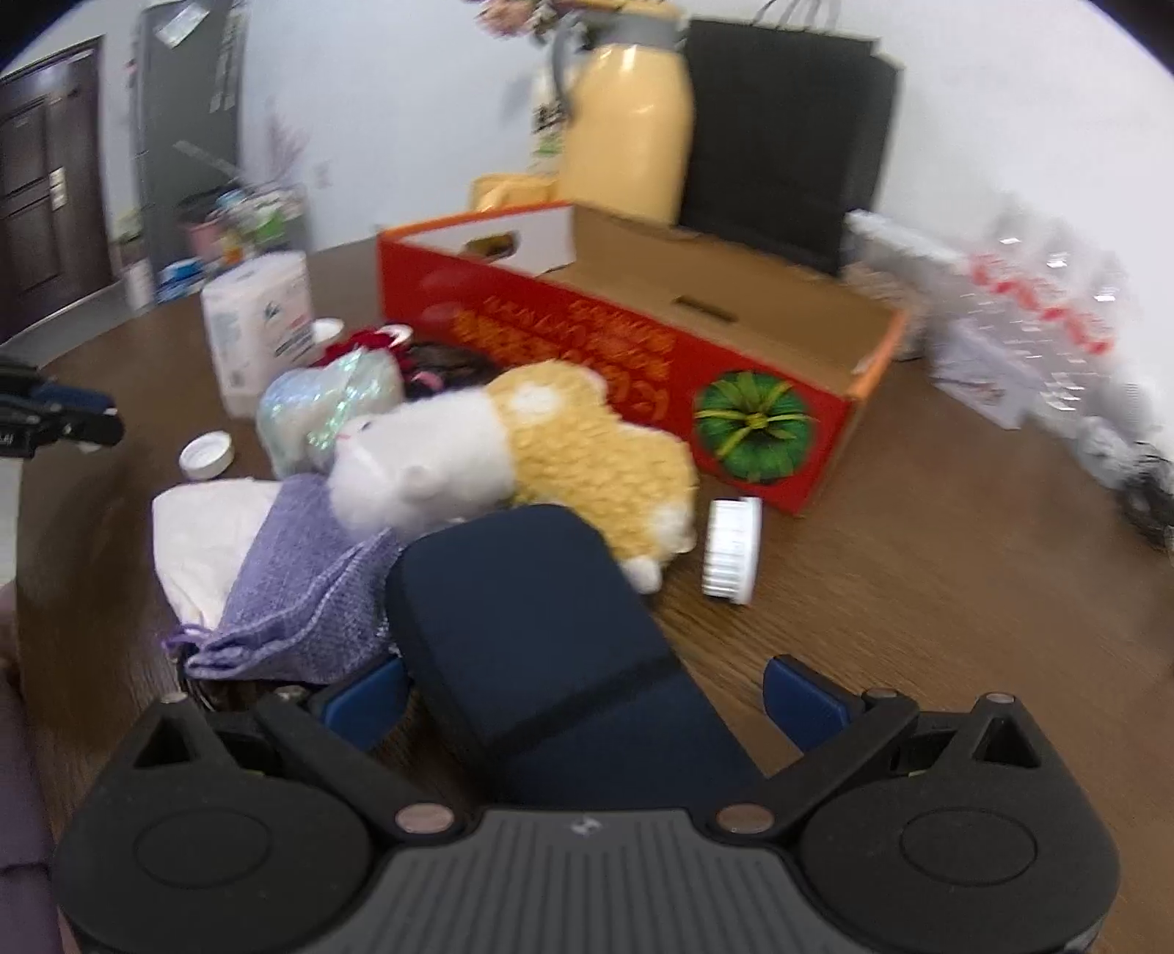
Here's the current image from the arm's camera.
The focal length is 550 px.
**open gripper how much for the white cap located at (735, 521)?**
0.7 inches.

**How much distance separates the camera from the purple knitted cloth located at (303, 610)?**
5.7 inches.

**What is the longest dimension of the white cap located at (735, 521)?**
1.4 inches.

